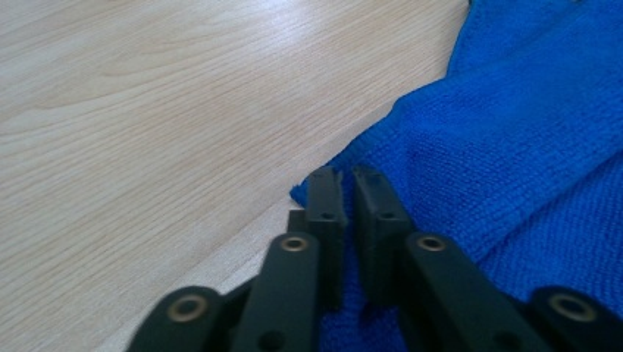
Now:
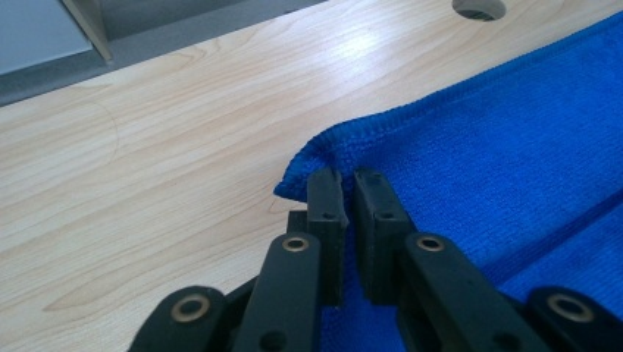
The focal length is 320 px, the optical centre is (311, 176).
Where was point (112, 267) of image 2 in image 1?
out of view
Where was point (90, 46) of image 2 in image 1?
out of view
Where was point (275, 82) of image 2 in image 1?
out of view
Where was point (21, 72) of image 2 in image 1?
out of view
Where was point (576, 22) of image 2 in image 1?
out of view
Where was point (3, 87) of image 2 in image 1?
out of view
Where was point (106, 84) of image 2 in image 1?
out of view
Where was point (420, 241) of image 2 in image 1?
on the gripper
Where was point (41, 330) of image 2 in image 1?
out of view
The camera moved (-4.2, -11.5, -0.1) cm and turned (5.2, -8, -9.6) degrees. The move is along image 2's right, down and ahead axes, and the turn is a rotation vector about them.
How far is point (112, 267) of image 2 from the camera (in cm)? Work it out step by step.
In image 1: out of view, so can't triangulate
Depth ≈ 17.7 cm
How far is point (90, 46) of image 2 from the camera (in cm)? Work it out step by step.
In image 1: out of view, so can't triangulate
Depth ≈ 114.1 cm
